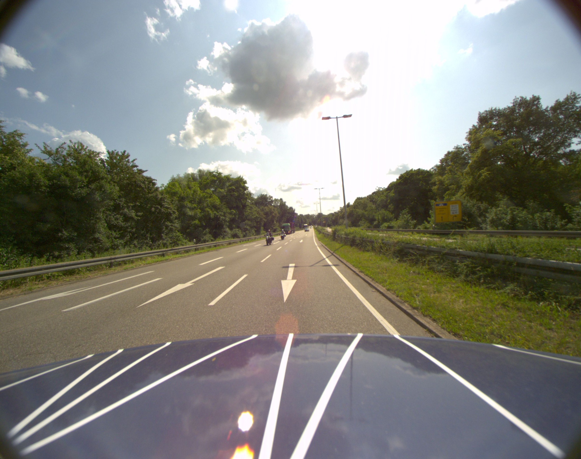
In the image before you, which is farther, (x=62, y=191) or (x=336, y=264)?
(x=62, y=191)

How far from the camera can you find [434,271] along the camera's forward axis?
5.62 meters

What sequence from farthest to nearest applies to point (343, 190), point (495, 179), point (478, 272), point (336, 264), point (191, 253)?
point (495, 179), point (191, 253), point (343, 190), point (336, 264), point (478, 272)

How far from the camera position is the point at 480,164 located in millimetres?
24537

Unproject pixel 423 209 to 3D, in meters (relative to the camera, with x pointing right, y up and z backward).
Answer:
(35.86, 5.99, -55.35)

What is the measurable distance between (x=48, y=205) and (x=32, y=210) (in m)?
0.59

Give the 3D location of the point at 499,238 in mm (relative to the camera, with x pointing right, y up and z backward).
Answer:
(15540, -472, -15291)

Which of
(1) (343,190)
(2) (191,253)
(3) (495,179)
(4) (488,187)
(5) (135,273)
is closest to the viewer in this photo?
(5) (135,273)

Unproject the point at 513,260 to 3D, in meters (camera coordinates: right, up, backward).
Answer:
(4.10, -0.53, -3.77)

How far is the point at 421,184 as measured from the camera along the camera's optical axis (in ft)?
222

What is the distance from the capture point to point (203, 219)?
31325 mm

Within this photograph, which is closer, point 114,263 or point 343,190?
point 114,263

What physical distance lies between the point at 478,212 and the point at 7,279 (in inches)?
1255

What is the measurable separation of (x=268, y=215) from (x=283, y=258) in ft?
176

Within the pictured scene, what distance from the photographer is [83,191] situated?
37.9 ft

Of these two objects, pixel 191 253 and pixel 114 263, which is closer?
pixel 114 263

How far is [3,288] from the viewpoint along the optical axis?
275 inches

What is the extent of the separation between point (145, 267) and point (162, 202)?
8.72 meters

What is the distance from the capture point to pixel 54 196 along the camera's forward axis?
10.5 m

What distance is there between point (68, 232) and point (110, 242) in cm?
198

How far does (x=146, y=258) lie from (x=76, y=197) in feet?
15.0

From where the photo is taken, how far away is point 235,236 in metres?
36.0

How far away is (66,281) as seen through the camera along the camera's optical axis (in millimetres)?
8176
